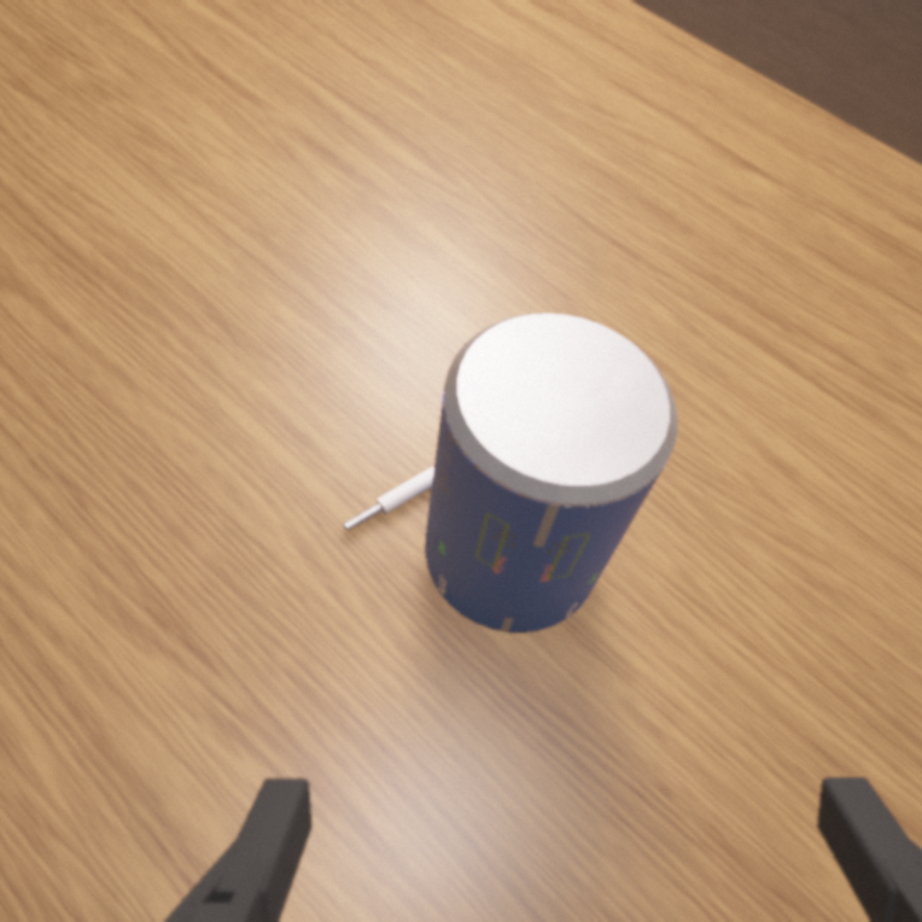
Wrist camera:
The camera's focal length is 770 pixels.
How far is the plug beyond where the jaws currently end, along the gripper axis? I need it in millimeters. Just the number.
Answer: 192
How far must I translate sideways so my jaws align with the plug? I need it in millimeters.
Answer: left by 58
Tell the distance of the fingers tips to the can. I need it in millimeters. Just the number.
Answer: 101
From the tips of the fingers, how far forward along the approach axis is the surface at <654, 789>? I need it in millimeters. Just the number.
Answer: 126
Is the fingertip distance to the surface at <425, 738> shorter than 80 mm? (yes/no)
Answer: no
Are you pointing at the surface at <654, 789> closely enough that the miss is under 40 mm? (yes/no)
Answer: no
